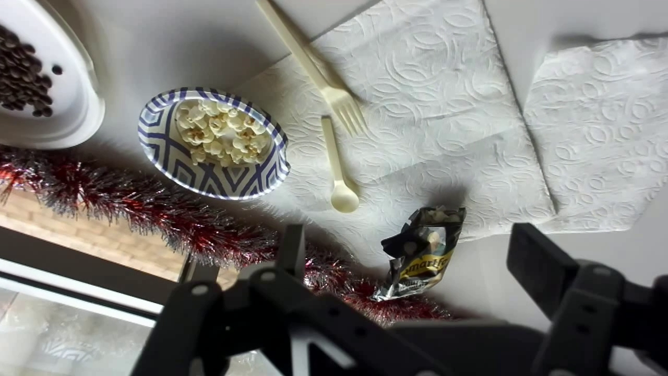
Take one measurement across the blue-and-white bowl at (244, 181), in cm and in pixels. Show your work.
Physical size ≈ 14.6 cm
Edge pixels: (139, 118), (289, 168)
Size in pixels = √((289 − 139)² + (168 − 118)²) = 158 px
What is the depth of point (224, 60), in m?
0.34
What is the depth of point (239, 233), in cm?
51.7
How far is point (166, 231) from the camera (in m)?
0.49
